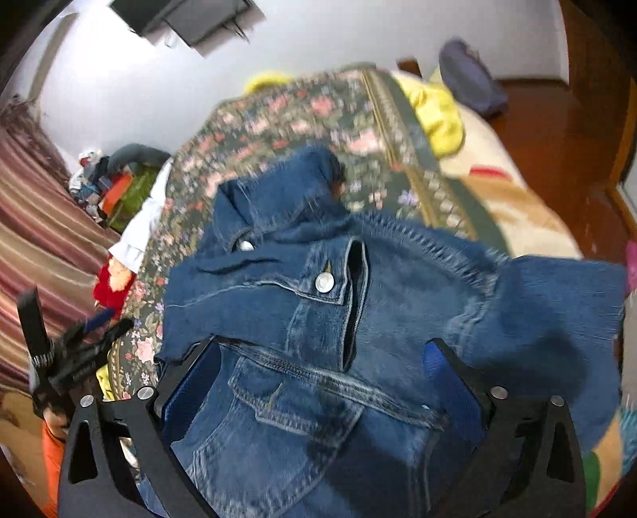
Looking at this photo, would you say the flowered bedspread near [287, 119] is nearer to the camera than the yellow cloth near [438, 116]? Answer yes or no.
no
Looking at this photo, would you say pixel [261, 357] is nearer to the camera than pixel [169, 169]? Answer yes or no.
yes
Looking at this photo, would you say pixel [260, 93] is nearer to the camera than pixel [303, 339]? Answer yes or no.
no
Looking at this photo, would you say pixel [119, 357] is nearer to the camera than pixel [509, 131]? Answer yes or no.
yes
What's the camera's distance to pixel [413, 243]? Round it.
0.17 metres
